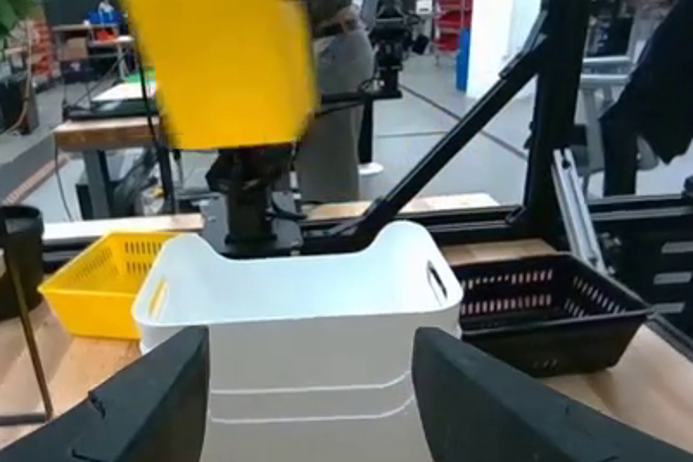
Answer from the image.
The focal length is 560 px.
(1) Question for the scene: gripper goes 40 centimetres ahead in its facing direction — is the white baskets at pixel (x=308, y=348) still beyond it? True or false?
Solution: false
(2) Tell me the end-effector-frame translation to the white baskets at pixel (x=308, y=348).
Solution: right 1.1 centimetres, down 10.4 centimetres and forward 18.8 centimetres
